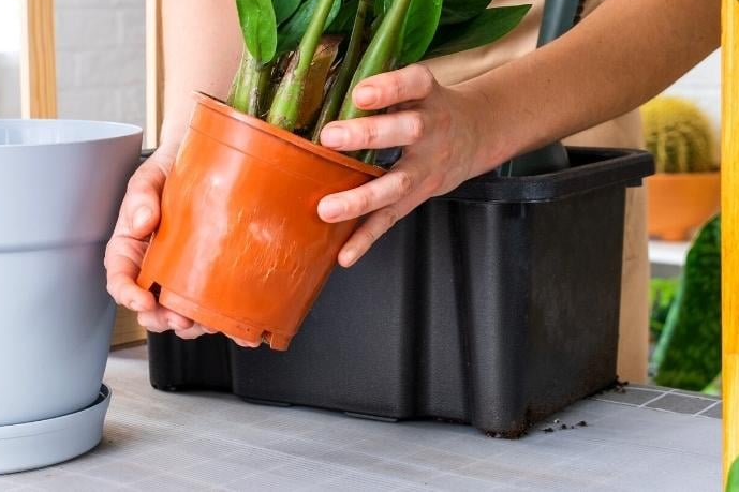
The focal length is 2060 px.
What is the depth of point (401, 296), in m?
1.540
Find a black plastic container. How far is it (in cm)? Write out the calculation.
Pixel: (454, 310)
Endpoints: (157, 387), (620, 248)
Span in the image = √((620 - 157)² + (387 - 248)²) = 483 px
Real span ≈ 36.2 cm
Distance = focal length × real span / span in the image = 2060 × 36.2 / 483 = 154.4 cm
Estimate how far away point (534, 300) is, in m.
1.519
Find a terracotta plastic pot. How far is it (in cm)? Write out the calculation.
Pixel: (248, 225)
Endpoints: (225, 332), (268, 124)
Span in the image = √((268 - 225)² + (332 - 124)²) = 212 px
Real span ≈ 13.8 cm
Distance = focal length × real span / span in the image = 2060 × 13.8 / 212 = 134.1 cm
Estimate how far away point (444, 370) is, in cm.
154.3
